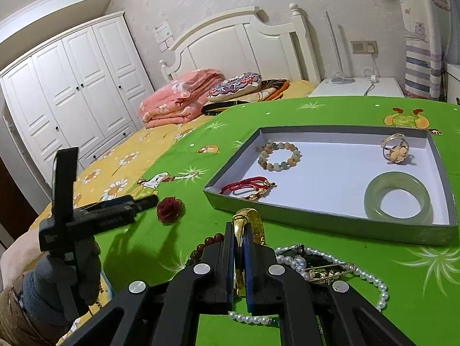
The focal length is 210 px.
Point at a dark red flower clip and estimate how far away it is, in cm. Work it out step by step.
Position in the image: (168, 210)
Endpoints: (158, 221), (180, 199)
Size in pixels = sqrt((180 - 158)**2 + (221 - 199)**2) = 31 px
Physical size ~ 4.6 cm
Depth = focal length * physical size / size in pixels = 210 * 4.6 / 31 = 31.2 cm
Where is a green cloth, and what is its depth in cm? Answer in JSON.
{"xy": [301, 112], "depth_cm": 43.4}
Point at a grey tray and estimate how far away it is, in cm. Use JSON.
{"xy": [331, 219], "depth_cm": 17.0}
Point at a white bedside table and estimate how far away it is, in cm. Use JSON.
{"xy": [358, 87], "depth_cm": 88.1}
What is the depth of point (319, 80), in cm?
119.7
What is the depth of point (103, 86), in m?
1.789
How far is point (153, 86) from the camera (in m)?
2.292
